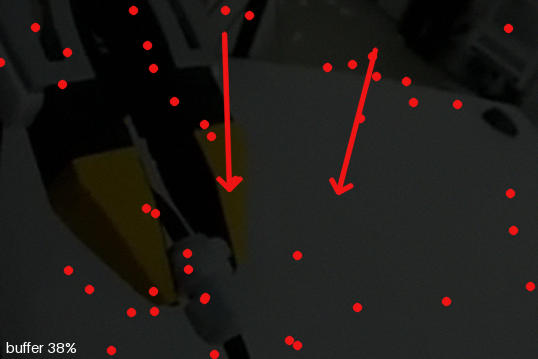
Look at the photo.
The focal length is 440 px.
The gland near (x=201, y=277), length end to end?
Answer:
3.0 centimetres
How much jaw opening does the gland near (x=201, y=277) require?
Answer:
1.5 centimetres
